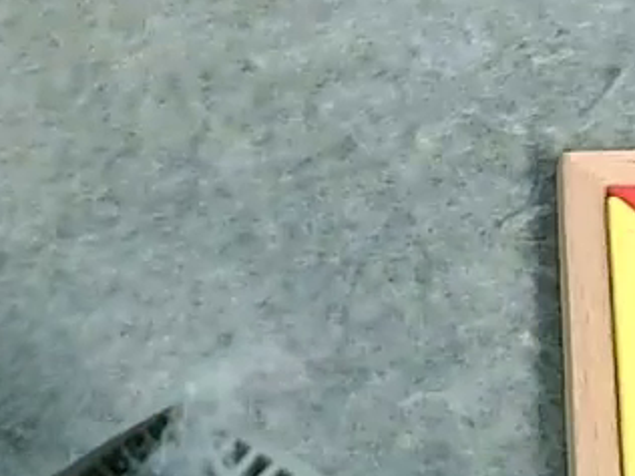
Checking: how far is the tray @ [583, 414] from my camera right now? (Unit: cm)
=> Roughly 20.4 centimeters.
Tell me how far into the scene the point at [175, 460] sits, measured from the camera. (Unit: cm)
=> It's about 11.8 centimeters away.
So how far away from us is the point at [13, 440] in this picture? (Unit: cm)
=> Close to 22.4 centimeters.
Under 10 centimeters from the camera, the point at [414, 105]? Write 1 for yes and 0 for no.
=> 0
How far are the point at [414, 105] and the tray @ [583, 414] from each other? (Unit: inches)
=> Just about 3.5 inches.
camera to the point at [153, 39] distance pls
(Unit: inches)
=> Its depth is about 10.3 inches.
